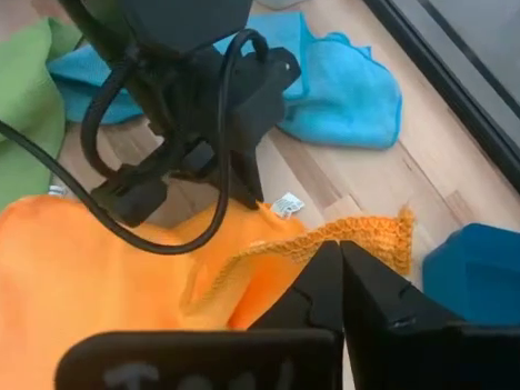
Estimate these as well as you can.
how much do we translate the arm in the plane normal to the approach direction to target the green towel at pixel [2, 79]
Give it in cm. left 24, up 4
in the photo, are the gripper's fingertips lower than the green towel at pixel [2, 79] Yes.
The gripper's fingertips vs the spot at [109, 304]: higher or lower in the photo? Higher.
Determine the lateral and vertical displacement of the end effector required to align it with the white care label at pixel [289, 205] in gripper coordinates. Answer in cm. left 2, down 7
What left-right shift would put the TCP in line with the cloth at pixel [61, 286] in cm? left 18
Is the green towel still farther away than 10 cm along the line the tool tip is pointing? Yes.
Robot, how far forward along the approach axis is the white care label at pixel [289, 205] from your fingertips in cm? 21
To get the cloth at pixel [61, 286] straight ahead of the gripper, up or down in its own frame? down
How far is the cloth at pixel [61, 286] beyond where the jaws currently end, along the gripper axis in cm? 12
